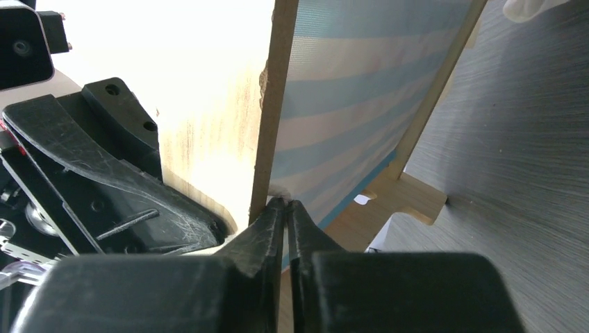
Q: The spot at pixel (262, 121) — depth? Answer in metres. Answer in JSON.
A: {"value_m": 0.101}
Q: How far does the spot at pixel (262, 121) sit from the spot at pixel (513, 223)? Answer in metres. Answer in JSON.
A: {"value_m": 0.319}
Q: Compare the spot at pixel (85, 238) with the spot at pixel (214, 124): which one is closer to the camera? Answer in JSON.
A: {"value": "spot at pixel (214, 124)"}
